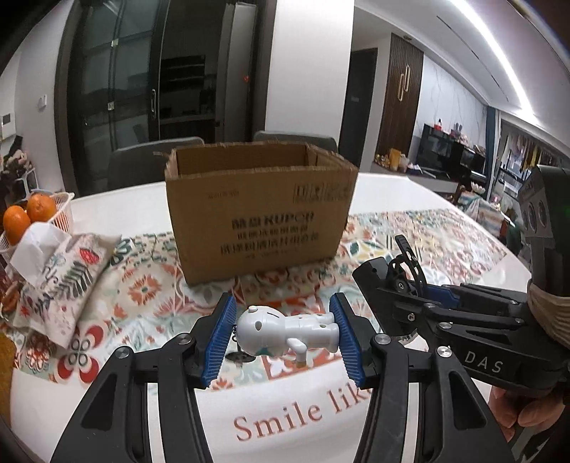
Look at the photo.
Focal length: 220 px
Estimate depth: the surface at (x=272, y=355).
9.6 centimeters.
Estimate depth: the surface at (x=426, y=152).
264.9 centimeters.
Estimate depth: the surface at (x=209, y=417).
14.2 centimeters.
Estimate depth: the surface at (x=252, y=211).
23.7 centimeters.
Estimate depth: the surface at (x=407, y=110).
222.6 centimeters.
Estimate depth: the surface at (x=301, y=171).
22.8 centimeters.
